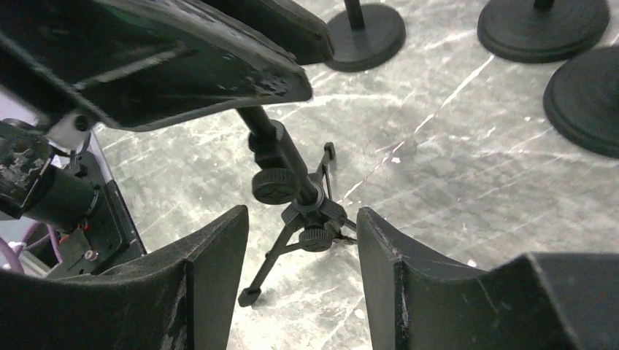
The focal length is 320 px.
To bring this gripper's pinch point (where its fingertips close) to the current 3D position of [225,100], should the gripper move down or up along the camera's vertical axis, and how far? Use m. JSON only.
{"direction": "up", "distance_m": 0.044}

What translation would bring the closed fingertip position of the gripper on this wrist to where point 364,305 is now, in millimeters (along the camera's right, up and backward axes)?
(45, -86, -102)

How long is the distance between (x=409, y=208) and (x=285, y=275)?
12.6cm

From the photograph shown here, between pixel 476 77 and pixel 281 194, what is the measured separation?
269 mm

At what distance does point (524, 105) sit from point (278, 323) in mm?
295

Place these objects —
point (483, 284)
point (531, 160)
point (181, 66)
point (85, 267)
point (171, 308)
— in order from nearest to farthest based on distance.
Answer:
1. point (483, 284)
2. point (171, 308)
3. point (181, 66)
4. point (531, 160)
5. point (85, 267)

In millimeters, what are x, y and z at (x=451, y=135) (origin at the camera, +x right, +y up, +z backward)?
(129, 36, -299)

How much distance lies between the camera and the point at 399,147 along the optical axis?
0.310 metres

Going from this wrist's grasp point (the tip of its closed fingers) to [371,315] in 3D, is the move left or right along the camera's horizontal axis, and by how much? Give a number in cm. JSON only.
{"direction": "right", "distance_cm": 2.6}

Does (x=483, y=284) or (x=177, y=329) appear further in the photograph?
(x=177, y=329)

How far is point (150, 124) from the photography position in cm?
12.2

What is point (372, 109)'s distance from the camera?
1.126 ft

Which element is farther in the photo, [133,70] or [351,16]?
[351,16]

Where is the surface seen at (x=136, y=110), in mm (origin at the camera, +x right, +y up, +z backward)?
(-68, 24, -121)

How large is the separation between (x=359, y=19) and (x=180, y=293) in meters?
0.372

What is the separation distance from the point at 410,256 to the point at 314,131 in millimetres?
279

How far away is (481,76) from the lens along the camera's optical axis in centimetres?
32.1

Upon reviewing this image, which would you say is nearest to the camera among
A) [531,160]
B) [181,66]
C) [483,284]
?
[483,284]

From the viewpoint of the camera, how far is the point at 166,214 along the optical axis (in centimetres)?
36.3

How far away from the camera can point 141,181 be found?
1.321 ft

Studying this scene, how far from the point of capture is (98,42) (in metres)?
0.103

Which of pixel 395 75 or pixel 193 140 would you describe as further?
pixel 193 140

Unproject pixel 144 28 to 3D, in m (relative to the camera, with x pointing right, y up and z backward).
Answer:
(-0.051, 0.043, -0.093)

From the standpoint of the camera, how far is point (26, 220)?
0.424m

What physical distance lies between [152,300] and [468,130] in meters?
0.300

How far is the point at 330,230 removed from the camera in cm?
22.4

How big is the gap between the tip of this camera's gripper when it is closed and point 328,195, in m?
0.160
